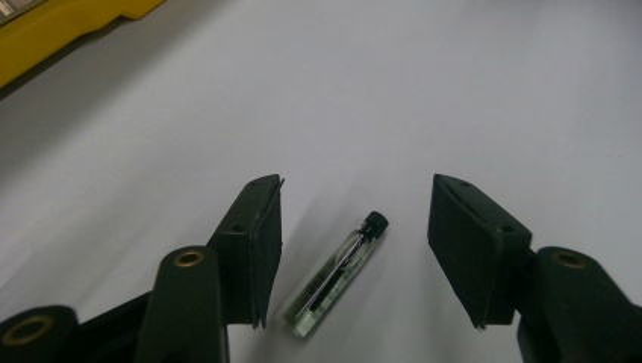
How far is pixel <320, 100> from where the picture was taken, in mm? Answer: 167 mm
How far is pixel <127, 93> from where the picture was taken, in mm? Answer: 165 mm
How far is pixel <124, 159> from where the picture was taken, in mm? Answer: 146 mm
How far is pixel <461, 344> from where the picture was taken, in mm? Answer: 112 mm
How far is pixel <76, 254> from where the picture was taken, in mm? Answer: 124 mm
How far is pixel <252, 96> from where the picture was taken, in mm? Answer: 167 mm
